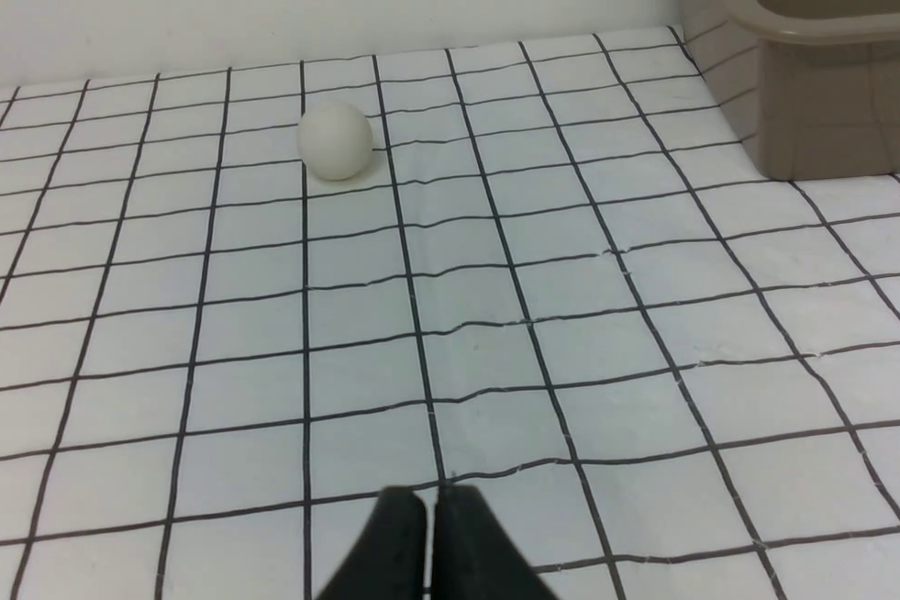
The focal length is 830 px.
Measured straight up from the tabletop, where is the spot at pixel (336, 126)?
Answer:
Approximately 2.7 centimetres.
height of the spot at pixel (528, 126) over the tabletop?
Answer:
Approximately 0.0 centimetres.
